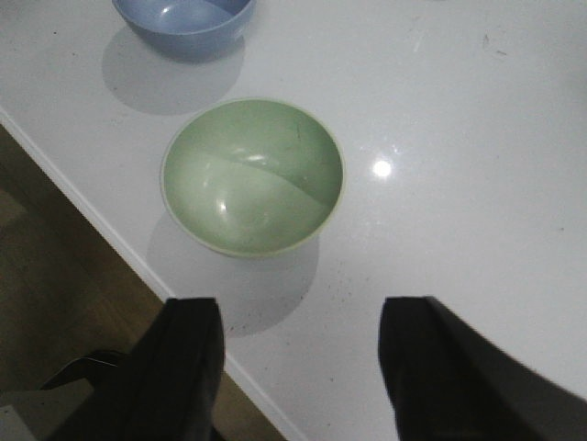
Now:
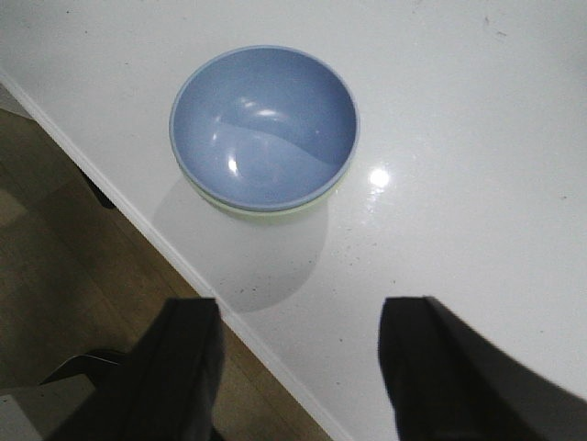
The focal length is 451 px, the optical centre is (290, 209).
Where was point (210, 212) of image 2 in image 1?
[201, 254]
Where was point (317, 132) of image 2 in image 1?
[309, 173]
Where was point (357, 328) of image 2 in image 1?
[347, 376]
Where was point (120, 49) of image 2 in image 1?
[111, 79]
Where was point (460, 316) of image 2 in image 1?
hidden
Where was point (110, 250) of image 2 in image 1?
[110, 250]
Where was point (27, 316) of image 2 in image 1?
[29, 317]
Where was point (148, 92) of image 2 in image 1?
[139, 125]
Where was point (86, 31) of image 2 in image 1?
[76, 60]
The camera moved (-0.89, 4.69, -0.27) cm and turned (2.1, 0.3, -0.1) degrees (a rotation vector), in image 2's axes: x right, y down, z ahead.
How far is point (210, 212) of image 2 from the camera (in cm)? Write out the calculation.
Same point in image 1: (201, 254)
Lens distortion: small
Without the rotation = (201, 254) rotated by (-2.1, -0.3, 0.1) degrees = (198, 271)
Shift in y = 271 - 212 = 59 px
Pixels from centre = 271 - 209 = 62 px
Depth = (focal length * move down - pixels from centre * move ahead) / shift = (451 * 4.69 - 62 * (-0.27)) / 59 = (2115.19 - (-16.74)) / 59 = 2131.93 / 59 = 36.1 cm
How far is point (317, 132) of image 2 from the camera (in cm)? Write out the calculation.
Same point in image 1: (309, 173)
Lens distortion: small
Without the rotation = (309, 173) rotated by (-2.1, -0.3, 0.1) degrees = (307, 190)
Shift in y = 190 - 132 = 58 px
Pixels from centre = 190 - 209 = -19 px
Depth = (focal length * move down - pixels from centre * move ahead) / shift = (451 * 4.69 - (-19) * (-0.27)) / 58 = (2115.19 - 5.13) / 58 = 2110.06 / 58 = 36.4 cm
